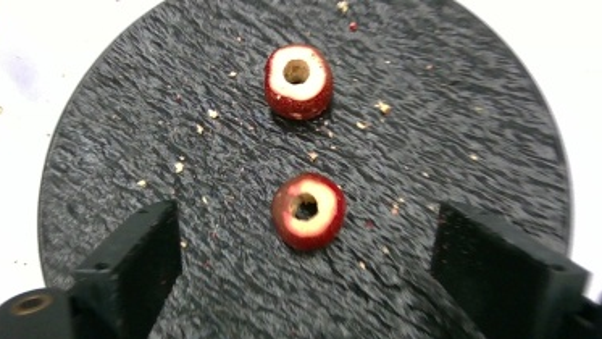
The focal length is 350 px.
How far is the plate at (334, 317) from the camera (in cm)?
13.7
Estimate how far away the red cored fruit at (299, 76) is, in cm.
14.2
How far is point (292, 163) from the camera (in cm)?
15.4
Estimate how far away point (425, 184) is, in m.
0.141
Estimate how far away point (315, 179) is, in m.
0.133
